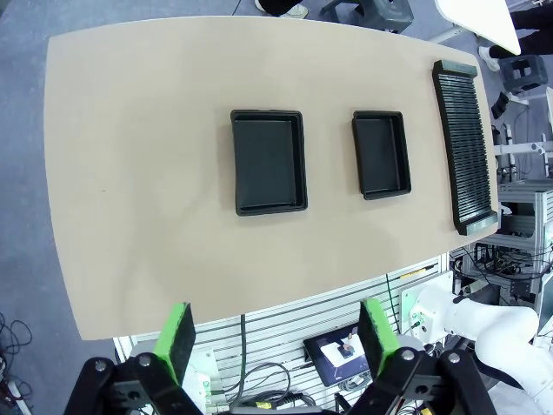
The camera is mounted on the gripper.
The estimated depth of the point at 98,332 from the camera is 19 inches.
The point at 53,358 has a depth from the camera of 46 inches.
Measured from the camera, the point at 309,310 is 31 inches away.
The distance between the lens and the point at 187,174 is 21 inches.
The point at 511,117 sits 90 inches from the camera.
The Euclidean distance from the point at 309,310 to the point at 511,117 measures 112 inches.
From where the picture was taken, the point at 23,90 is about 42 inches away.
